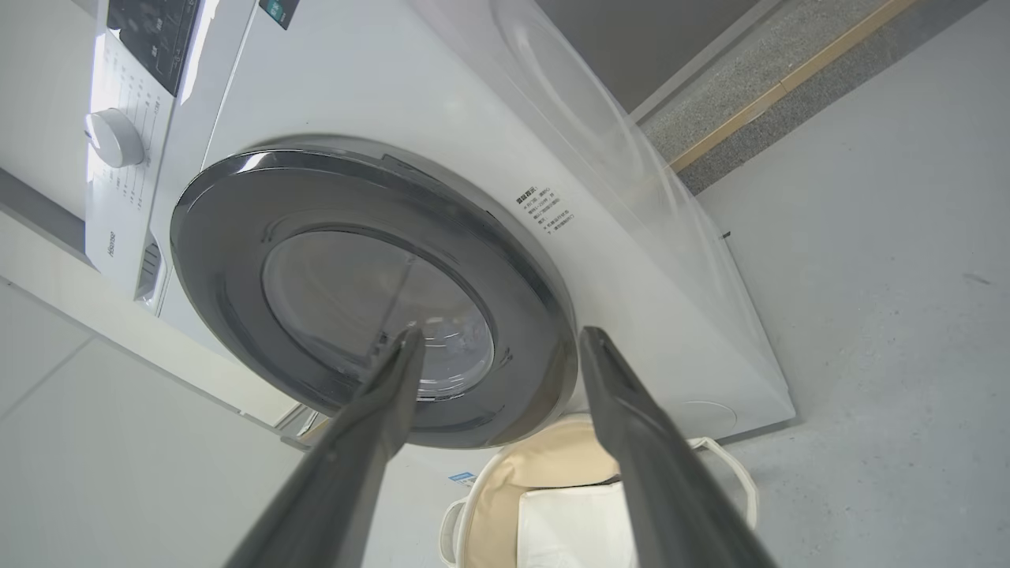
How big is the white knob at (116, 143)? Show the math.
Actual span ~ 5.4 cm
Endpoints: (106, 109), (123, 166)
Span in the image = sqrt((123 - 106)**2 + (166 - 109)**2) = 59 px
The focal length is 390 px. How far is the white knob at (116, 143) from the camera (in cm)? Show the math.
Distance from the camera = focal length * actual span / span in the image = 390 * 5.4 / 59 = 35.7 cm
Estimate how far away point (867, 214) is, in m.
0.589
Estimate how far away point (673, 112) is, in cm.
105.8
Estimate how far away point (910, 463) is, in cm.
38.6
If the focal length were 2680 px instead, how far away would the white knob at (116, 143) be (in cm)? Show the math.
Distance from the camera = focal length * actual span / span in the image = 2680 * 5.4 / 59 = 245.3 cm
